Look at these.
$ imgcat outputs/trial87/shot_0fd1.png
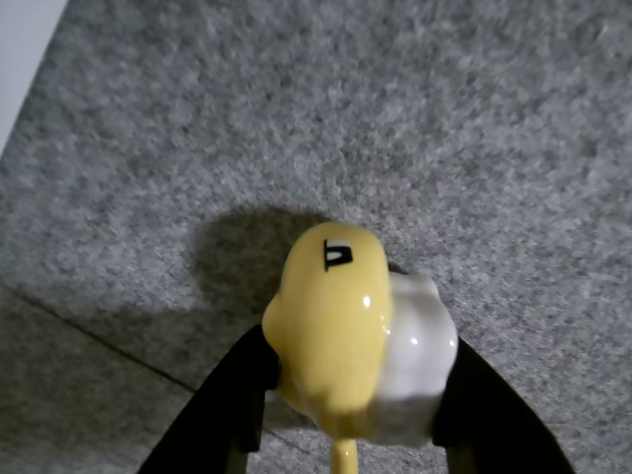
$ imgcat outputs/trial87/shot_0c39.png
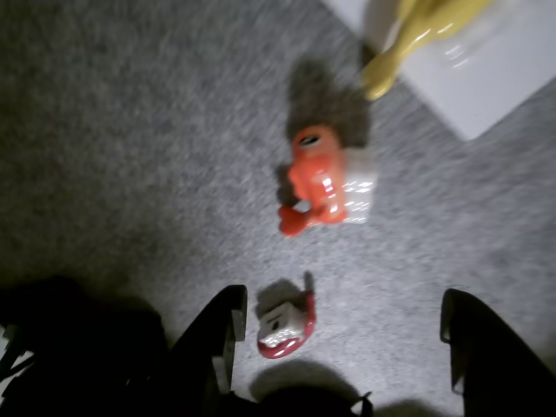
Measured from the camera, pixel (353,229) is 0.18 m away.
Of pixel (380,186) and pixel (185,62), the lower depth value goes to pixel (185,62).
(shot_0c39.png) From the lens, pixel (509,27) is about 0.12 m away.
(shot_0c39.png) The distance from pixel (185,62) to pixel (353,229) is 0.17 m.
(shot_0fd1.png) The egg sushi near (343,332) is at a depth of 0.07 m.
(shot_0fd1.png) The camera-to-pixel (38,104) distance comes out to 0.10 m.
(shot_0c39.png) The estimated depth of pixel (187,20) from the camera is 0.13 m.
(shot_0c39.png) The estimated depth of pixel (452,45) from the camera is 0.12 m.
